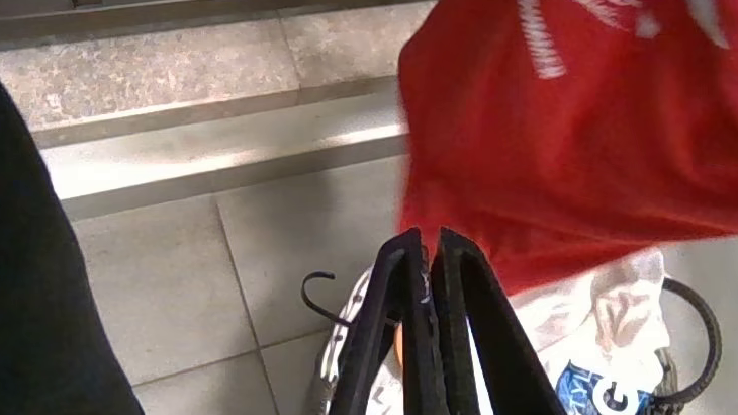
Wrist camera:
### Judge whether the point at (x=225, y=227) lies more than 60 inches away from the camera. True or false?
false

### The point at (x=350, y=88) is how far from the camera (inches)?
Approximately 33 inches.

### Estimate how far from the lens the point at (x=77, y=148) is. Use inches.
The camera is 27 inches from the point at (x=77, y=148).

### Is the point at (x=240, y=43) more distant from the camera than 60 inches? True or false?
false

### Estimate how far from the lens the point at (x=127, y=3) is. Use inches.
Roughly 27 inches.

